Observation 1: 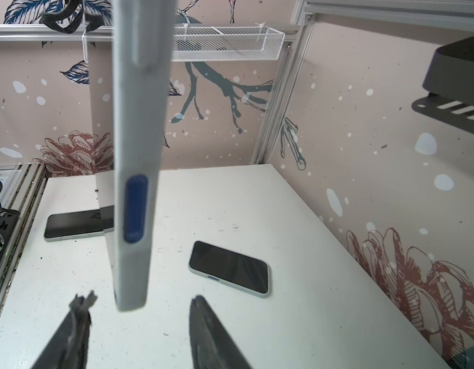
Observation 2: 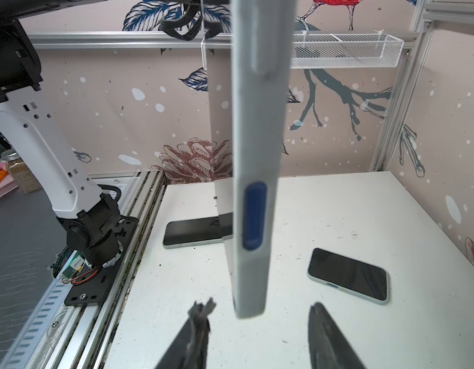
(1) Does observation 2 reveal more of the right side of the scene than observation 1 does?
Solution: No.
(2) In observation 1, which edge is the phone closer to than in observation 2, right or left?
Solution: Left.
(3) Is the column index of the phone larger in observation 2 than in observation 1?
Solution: Yes.
